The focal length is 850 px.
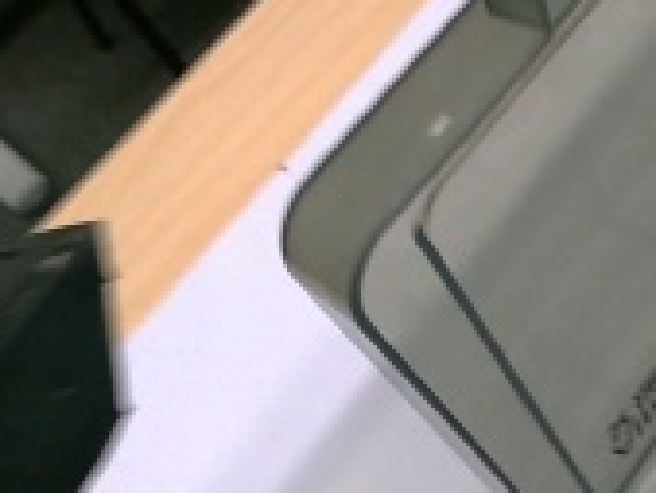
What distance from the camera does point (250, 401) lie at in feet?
0.882

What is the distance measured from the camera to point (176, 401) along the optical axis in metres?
0.280

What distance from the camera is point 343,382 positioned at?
0.260m

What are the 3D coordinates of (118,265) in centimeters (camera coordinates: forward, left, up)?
(35.1, 8.3, -0.8)

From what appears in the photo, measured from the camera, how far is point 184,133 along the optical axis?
37.6 centimetres

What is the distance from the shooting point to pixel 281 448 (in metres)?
0.257

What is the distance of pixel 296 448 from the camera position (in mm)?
255

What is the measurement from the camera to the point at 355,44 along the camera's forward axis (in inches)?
14.46

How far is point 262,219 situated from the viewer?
30.6 cm

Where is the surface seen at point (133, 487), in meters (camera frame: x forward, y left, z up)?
(0.269, 0.059, -0.075)

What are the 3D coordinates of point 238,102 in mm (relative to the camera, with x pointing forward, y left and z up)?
(375, 37, 62)

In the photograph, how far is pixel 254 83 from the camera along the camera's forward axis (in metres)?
0.377
